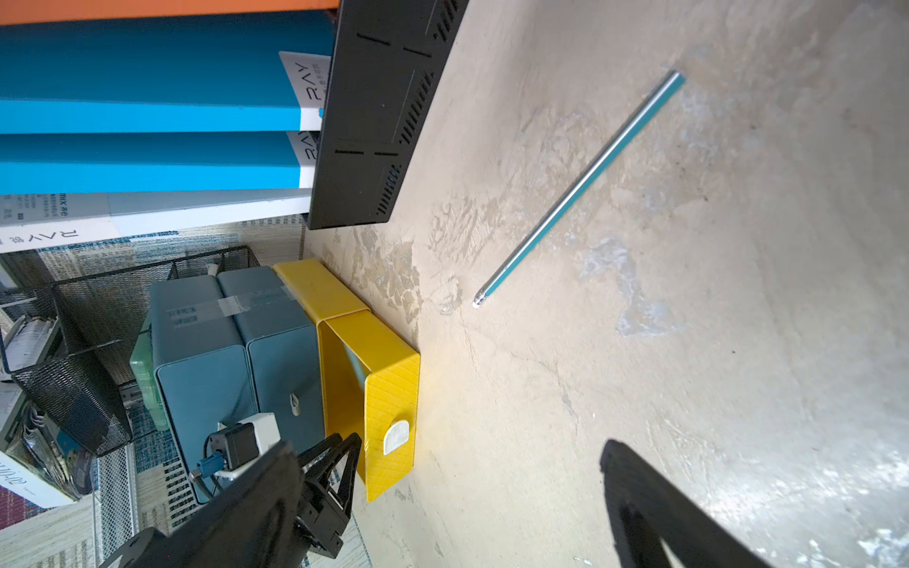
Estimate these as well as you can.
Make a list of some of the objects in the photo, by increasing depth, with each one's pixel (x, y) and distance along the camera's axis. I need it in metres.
1. blue box: [116, 162]; 0.199 m
2. black metal rack: [389, 57]; 0.230 m
3. blue box: [202, 376]; 0.328 m
4. yellow plastic box: [388, 397]; 0.355 m
5. blue box: [280, 340]; 0.369 m
6. black wire mesh basket: [101, 317]; 0.557 m

